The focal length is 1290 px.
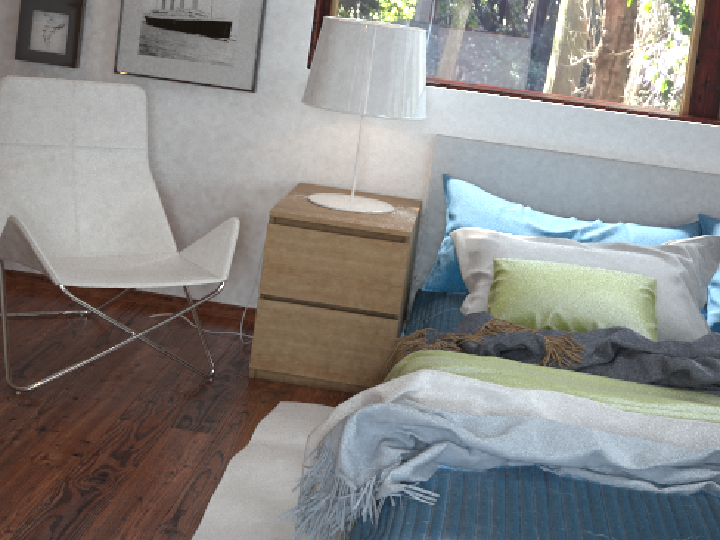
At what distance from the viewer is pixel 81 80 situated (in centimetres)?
406

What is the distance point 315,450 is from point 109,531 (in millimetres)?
487

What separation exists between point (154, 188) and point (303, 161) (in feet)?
1.88

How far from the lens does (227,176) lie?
4.49m

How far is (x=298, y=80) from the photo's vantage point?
14.4 ft

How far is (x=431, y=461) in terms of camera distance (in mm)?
2545

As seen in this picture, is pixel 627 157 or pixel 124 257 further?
pixel 627 157

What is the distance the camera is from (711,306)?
160 inches

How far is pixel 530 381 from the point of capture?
116 inches

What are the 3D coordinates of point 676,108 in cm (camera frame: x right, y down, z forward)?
(109, -56, 442)

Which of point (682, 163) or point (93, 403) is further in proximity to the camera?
point (682, 163)

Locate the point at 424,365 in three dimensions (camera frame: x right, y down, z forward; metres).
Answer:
(0.15, 0.21, 3.00)

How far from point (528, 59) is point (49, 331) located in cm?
185

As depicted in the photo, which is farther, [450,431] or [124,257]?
[124,257]

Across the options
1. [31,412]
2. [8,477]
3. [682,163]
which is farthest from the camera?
[682,163]

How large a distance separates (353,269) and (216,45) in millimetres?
1035

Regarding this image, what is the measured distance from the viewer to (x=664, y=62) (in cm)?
439

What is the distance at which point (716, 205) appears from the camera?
430cm

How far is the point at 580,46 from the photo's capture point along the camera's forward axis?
4.41 meters

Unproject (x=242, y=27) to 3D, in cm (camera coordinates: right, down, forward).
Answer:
(-40, -83, 434)

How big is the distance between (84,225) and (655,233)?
5.92 ft

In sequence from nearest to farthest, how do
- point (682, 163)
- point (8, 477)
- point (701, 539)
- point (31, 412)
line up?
point (701, 539), point (8, 477), point (31, 412), point (682, 163)

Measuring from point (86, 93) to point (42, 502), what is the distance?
155cm
